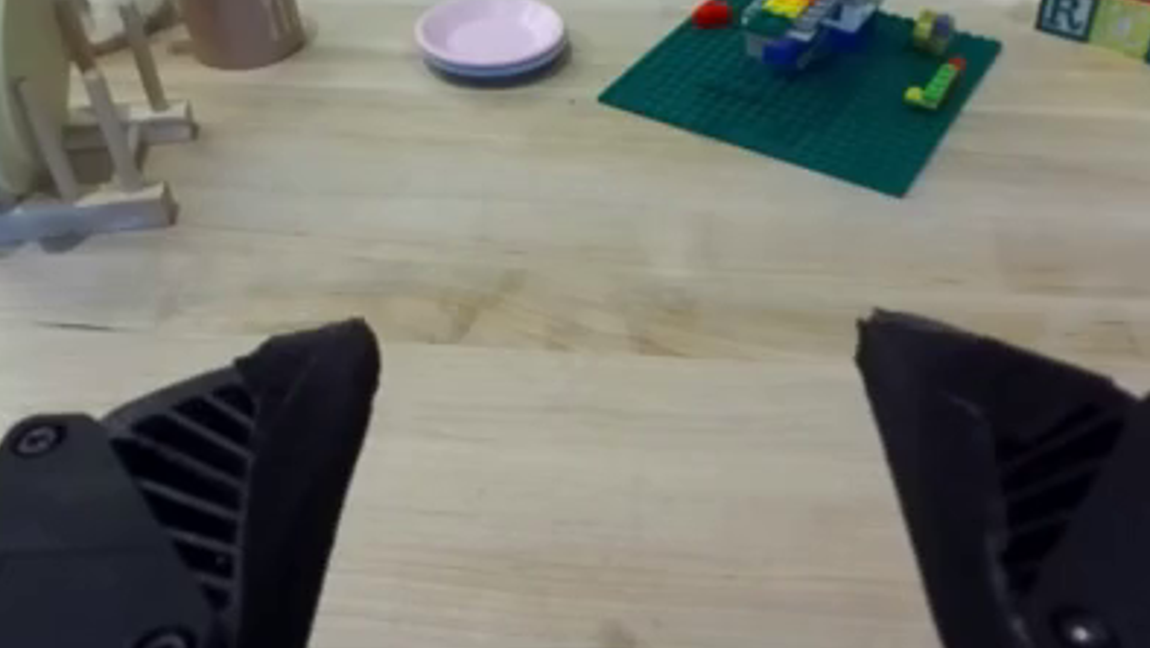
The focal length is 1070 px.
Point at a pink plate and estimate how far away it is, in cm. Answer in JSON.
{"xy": [491, 30], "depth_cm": 58.0}
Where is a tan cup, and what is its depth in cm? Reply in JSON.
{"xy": [237, 7], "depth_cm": 54.5}
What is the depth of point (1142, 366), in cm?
39.5
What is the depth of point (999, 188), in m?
0.481
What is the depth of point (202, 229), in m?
0.461
